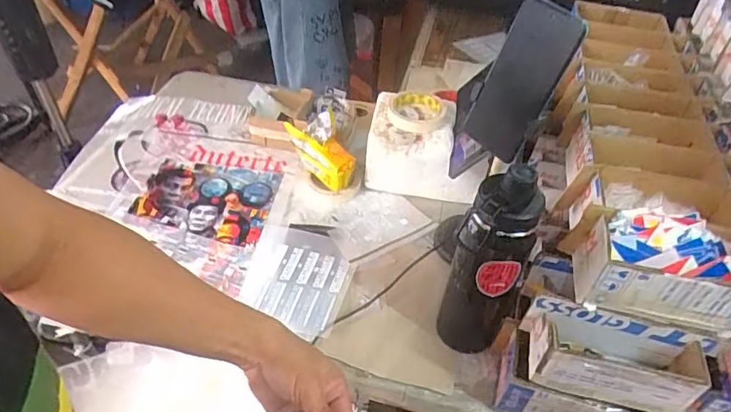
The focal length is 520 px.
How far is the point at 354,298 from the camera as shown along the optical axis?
0.736 meters

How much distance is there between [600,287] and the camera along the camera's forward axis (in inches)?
20.60

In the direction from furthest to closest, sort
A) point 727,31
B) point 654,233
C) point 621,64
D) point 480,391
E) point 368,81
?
point 368,81
point 621,64
point 727,31
point 480,391
point 654,233

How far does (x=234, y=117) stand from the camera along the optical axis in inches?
41.67

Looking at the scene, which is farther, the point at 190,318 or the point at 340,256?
the point at 340,256

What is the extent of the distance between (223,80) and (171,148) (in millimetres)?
216

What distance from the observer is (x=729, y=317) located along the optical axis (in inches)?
19.99

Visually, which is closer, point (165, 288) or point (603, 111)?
point (165, 288)

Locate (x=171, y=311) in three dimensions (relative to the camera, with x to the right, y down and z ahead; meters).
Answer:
(-0.170, 0.092, 0.458)

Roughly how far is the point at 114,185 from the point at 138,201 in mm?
67

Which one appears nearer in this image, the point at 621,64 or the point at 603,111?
the point at 603,111

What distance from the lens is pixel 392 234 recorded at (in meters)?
0.827

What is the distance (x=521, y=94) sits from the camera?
0.594 metres

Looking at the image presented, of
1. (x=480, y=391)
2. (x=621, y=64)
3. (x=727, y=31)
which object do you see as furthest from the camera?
(x=621, y=64)

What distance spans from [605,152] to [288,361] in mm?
448

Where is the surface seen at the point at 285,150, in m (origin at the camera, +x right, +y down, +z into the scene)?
(-0.147, -0.102, 0.961)

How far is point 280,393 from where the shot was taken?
48.7 centimetres

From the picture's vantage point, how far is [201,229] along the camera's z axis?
0.831m

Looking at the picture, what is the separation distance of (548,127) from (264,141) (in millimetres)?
498

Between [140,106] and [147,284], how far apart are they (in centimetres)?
74.6

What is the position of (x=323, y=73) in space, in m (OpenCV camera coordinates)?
(-0.136, -0.426, 1.685)

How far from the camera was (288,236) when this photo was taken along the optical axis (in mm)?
808

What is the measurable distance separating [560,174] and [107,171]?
746 mm
